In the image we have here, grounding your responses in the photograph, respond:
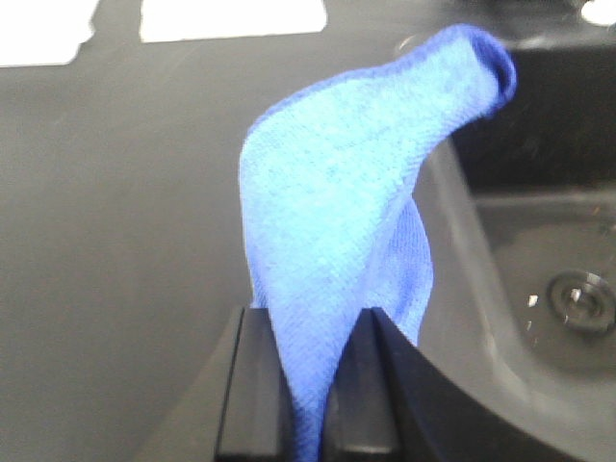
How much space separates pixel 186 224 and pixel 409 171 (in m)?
0.320

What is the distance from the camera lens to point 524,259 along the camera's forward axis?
29.65 inches

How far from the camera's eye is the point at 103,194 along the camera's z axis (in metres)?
0.431

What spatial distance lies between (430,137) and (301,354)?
60mm

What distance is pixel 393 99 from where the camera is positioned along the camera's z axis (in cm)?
11.9

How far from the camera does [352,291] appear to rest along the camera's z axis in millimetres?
107

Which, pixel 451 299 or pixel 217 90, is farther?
pixel 217 90

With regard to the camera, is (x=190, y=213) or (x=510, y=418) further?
(x=190, y=213)

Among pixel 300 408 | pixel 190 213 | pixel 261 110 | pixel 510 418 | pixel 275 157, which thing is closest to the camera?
pixel 300 408

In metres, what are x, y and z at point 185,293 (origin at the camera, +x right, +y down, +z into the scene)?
(-0.095, 0.060, 0.367)

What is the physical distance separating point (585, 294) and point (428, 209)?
0.445 m

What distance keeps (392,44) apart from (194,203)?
1.082 ft

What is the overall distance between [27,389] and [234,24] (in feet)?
1.522

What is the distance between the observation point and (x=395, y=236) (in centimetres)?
13.7

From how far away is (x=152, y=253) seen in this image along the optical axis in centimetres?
39.0

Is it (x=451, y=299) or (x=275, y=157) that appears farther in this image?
(x=451, y=299)

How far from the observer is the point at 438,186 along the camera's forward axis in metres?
0.440

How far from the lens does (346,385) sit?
0.090 m

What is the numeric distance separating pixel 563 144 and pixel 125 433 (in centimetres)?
69.5

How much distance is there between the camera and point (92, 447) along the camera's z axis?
0.980 ft

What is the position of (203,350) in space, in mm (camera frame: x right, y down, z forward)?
(-74, 96, 339)

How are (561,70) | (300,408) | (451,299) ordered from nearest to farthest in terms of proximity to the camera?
(300,408) < (451,299) < (561,70)

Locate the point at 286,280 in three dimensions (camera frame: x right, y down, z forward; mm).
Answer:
(-5, 15, 107)
